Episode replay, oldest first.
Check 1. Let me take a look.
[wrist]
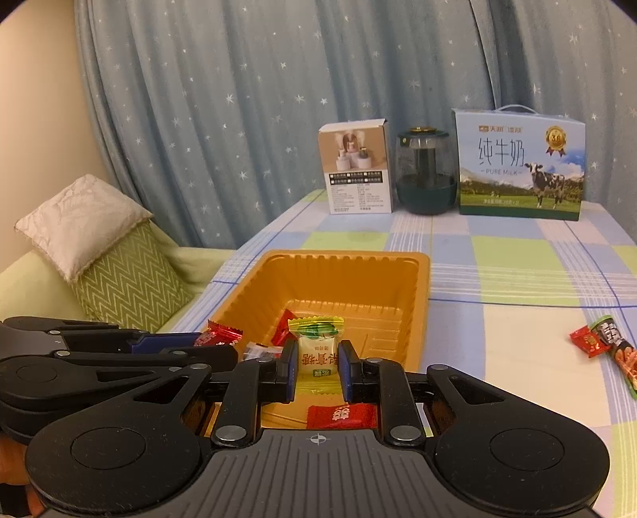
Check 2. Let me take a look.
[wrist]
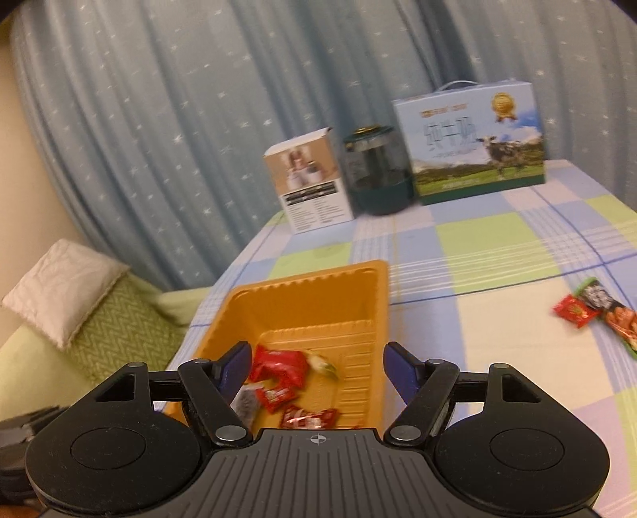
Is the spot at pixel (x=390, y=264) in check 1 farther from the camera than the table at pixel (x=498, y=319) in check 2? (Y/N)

Y

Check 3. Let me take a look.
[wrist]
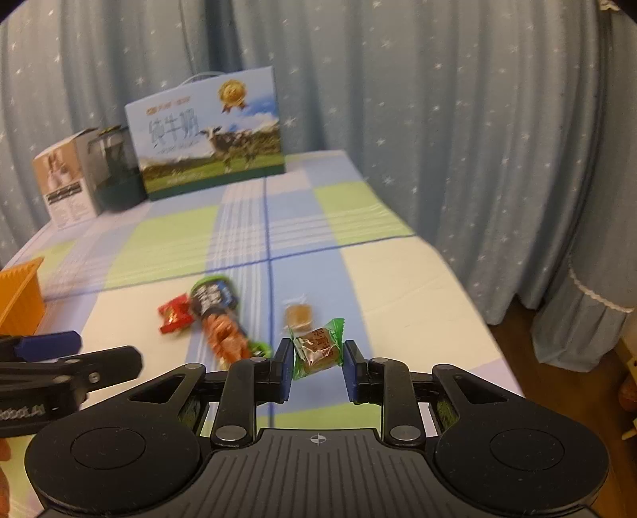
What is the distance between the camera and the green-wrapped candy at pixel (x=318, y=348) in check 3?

Around 14.3 centimeters

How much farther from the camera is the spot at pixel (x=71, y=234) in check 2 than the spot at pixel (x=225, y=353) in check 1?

91.1 centimeters

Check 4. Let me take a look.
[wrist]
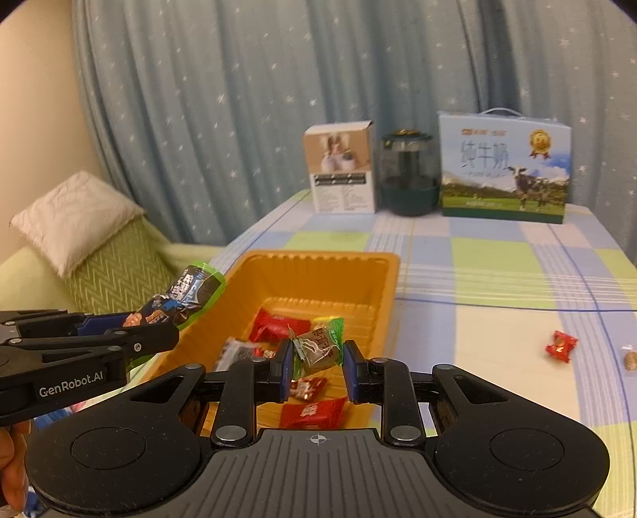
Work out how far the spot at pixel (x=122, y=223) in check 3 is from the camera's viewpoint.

Around 45.1 centimeters

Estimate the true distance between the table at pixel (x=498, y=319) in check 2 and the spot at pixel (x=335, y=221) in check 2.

Around 40.3 centimeters

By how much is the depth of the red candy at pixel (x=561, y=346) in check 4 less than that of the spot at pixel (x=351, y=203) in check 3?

16.3 centimeters

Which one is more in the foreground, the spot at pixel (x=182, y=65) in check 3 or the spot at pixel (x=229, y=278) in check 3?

The spot at pixel (x=229, y=278) in check 3

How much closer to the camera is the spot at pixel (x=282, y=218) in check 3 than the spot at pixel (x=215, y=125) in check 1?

49.4 centimeters

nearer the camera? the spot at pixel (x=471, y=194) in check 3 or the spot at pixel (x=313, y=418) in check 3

The spot at pixel (x=313, y=418) in check 3

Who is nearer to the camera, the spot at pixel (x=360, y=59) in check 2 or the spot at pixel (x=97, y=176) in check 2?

The spot at pixel (x=360, y=59) in check 2

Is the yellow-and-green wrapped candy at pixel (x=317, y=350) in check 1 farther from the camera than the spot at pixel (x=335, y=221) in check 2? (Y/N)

N

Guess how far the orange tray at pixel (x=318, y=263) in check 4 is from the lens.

Around 38.4 centimeters

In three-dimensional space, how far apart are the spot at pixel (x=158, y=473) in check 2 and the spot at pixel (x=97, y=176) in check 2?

Around 135.4 centimeters

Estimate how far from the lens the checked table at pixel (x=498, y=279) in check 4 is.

Around 37.3 centimeters

